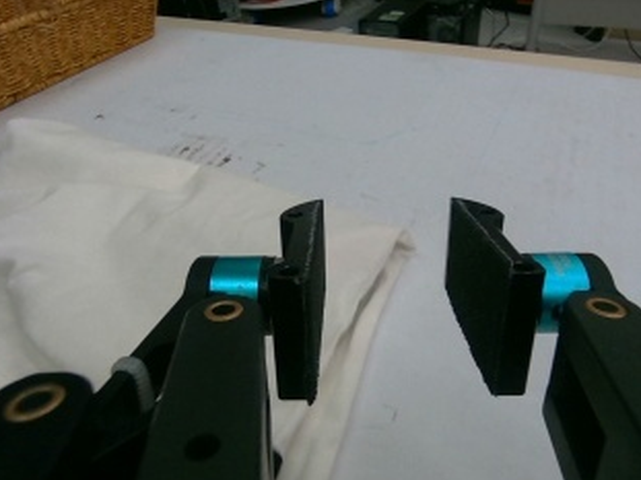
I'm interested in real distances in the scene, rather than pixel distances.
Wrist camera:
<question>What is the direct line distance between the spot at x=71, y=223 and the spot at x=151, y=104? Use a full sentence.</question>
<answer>The straight-line distance between the spot at x=71, y=223 and the spot at x=151, y=104 is 7.5 inches.</answer>
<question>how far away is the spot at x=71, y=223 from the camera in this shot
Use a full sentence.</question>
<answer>Seen from the camera, the spot at x=71, y=223 lies at a depth of 12.9 inches.</answer>
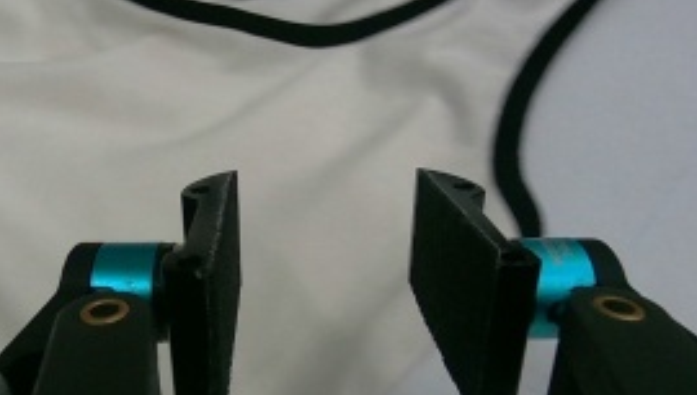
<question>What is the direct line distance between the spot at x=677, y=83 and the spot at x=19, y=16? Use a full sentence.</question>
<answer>The straight-line distance between the spot at x=677, y=83 and the spot at x=19, y=16 is 10.7 inches.</answer>
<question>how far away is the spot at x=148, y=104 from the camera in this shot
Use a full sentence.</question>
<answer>Seen from the camera, the spot at x=148, y=104 lies at a depth of 8.3 inches.</answer>
